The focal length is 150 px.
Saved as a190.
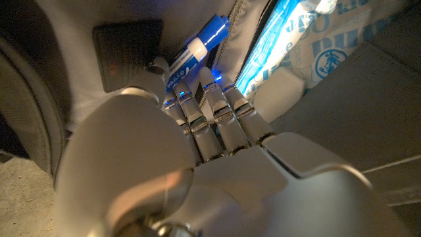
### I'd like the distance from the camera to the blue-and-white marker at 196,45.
12.1 cm

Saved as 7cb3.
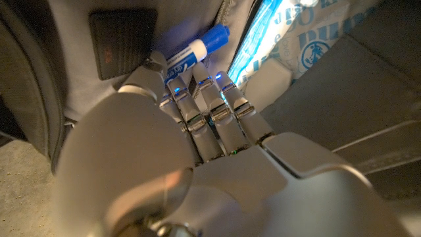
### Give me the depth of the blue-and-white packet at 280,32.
16.6 cm

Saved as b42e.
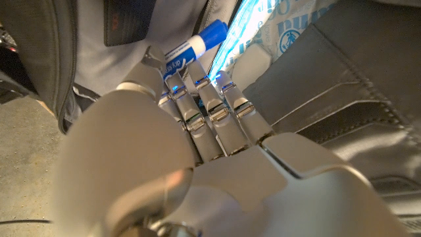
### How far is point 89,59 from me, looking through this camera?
13.9 cm

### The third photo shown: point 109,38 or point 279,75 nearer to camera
point 109,38

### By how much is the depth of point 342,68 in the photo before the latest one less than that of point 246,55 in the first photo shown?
4.5 cm

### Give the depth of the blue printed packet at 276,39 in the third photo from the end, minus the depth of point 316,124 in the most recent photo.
3.7 cm

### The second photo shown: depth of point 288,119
14.7 cm

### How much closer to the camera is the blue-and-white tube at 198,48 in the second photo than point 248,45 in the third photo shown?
8.6 cm

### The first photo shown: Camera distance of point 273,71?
19.2 cm

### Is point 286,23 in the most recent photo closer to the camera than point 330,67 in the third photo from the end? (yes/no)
no

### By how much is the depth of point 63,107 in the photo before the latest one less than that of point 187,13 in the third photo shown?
6.5 cm

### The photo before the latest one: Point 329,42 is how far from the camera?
15.5 cm

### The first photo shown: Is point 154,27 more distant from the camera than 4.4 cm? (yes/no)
yes

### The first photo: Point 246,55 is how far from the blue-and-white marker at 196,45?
7.0 cm

